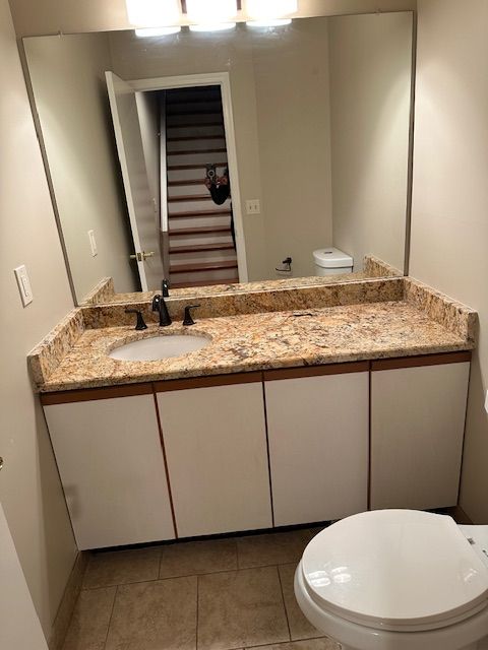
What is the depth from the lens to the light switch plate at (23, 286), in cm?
143.2
